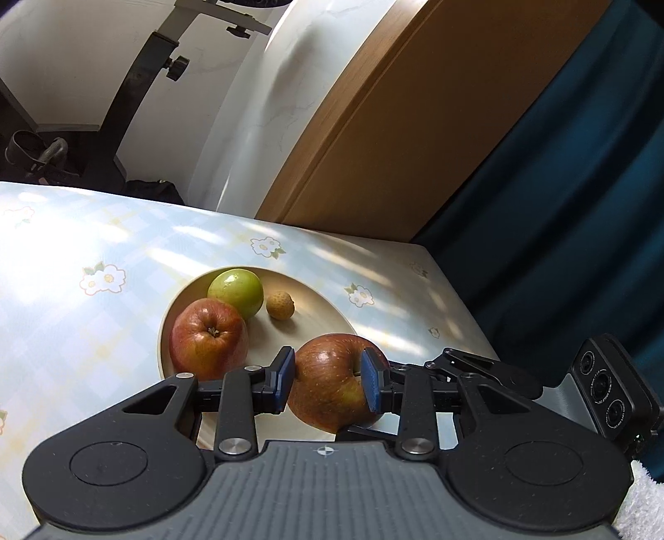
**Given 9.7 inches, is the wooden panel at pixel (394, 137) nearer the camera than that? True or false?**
false

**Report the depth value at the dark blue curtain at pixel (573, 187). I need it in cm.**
43.1 centimeters

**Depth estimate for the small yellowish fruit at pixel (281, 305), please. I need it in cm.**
28.8 centimeters

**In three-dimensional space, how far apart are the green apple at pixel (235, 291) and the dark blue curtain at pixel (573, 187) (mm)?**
605 millimeters

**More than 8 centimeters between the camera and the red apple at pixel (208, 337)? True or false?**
true

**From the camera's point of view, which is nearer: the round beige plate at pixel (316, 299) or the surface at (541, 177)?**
the round beige plate at pixel (316, 299)

